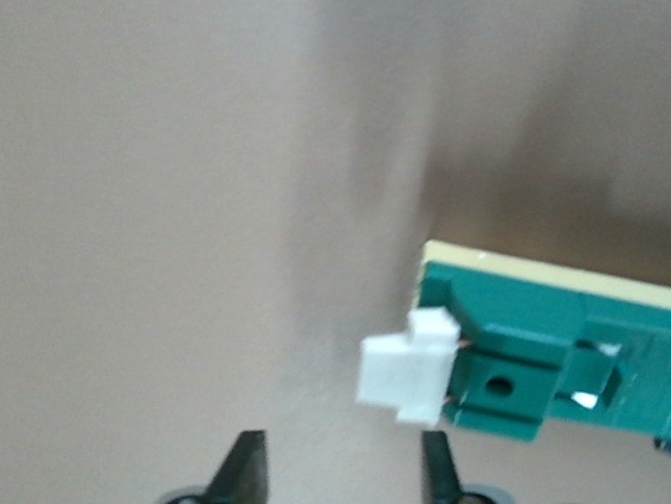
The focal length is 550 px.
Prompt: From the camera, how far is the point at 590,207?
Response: 0.17 metres.

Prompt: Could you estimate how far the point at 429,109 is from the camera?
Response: 0.17 metres.

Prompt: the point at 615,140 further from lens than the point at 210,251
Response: No.

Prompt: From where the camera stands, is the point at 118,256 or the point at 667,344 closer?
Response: The point at 667,344.

